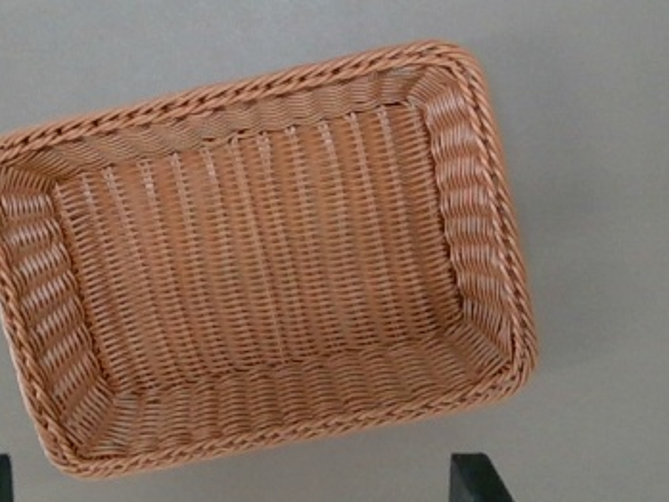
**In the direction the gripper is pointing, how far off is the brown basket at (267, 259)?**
38 cm.

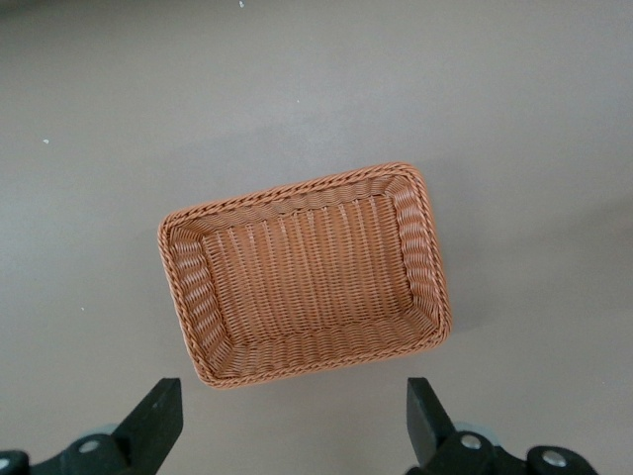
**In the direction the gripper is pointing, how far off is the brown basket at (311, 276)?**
38 cm.

